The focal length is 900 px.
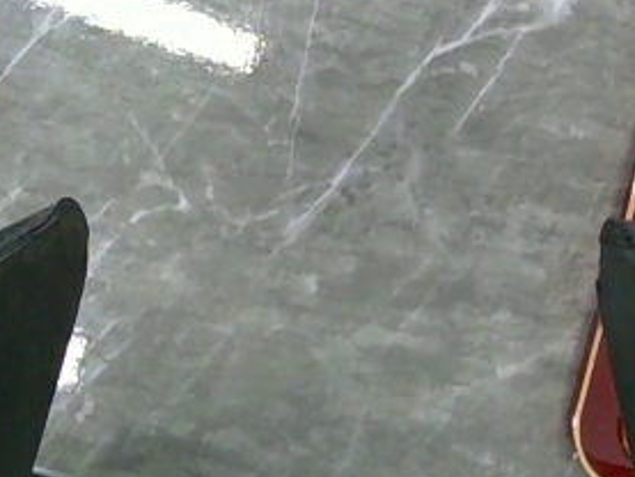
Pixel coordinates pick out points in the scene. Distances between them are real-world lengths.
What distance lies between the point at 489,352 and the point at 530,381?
2.4cm

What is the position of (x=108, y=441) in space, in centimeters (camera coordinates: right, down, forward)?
(-8.4, 8.1, 38.3)

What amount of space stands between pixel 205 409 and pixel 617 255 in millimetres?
276

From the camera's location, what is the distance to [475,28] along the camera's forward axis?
15.62 inches

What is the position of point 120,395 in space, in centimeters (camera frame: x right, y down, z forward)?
(-8.0, 6.3, 38.3)

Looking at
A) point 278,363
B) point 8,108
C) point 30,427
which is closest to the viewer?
point 30,427

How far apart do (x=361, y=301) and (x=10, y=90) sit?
0.17 m

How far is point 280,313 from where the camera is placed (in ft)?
1.28

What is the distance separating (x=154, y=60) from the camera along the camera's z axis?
37.6 cm

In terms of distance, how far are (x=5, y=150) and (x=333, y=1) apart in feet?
0.49

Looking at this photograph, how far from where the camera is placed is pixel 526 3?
40.0 centimetres

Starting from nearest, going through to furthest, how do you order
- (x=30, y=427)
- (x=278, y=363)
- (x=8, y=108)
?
(x=30, y=427), (x=8, y=108), (x=278, y=363)

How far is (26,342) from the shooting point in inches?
5.16

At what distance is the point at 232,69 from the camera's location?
1.250 feet

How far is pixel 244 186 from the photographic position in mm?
385

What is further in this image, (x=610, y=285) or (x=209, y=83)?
(x=209, y=83)

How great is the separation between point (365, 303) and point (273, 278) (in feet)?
0.14

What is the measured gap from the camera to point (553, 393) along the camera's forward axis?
413 millimetres

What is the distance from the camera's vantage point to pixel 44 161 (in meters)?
0.37

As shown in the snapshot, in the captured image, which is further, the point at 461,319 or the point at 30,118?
the point at 461,319

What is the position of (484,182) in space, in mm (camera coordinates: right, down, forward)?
(76, -26, 402)

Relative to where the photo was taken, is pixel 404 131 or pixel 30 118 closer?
pixel 30 118

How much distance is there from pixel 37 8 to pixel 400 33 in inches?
6.04
